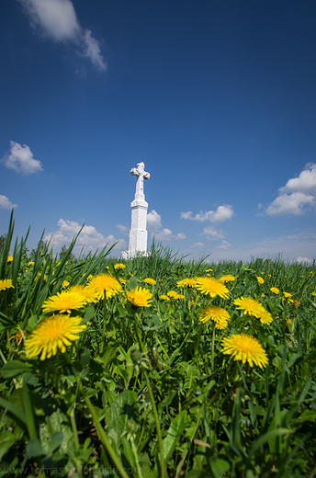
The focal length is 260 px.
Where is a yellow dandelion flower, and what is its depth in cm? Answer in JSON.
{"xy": [53, 335], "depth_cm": 18.6}
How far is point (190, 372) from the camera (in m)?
0.244
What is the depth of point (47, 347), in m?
0.183
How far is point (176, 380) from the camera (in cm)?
23.4
